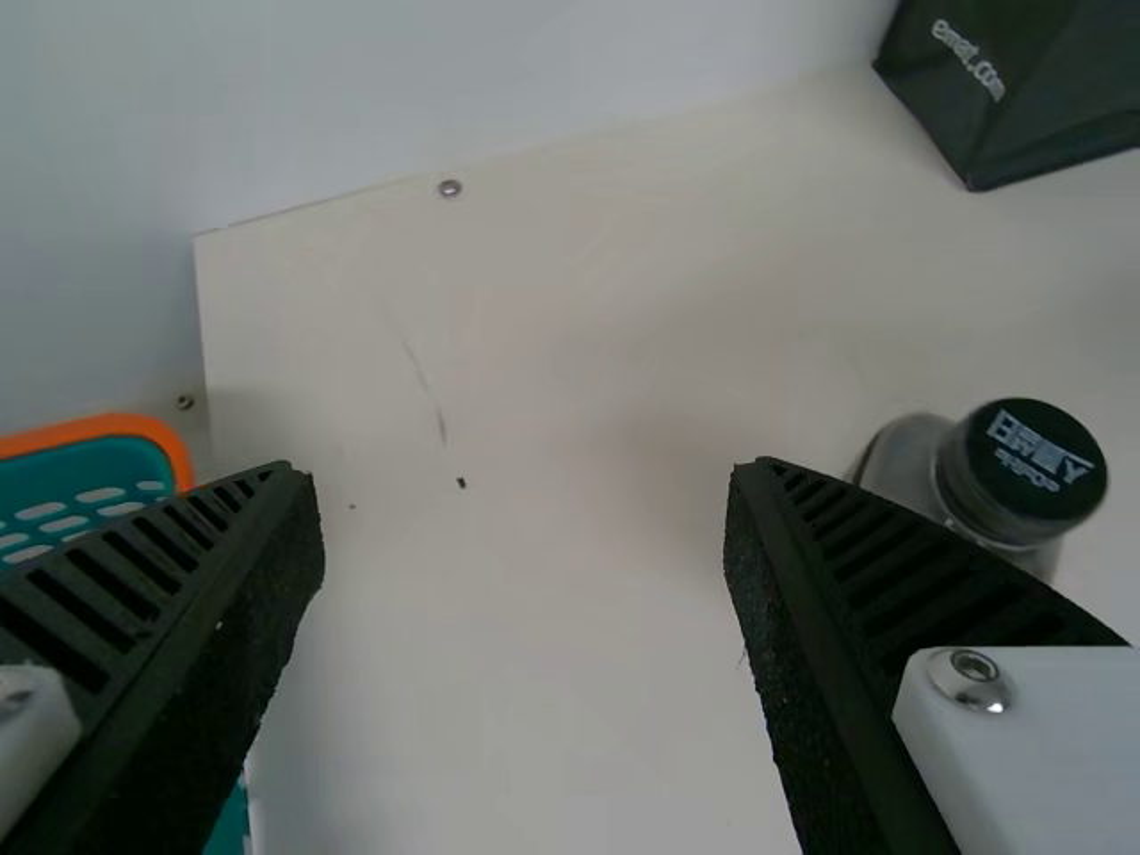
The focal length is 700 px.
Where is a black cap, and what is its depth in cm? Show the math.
Position in the image: (1019, 467)
Endpoints: (954, 515), (1083, 429)
Apparent size = √((1083 - 954)² + (515 - 429)²) = 155 px
Real size ≈ 4.2 cm
Depth = focal length × real size / apparent size = 700 × 4.2 / 155 = 19.0 cm
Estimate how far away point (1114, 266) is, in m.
0.414
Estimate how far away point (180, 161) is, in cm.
40.5
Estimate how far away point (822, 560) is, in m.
0.093
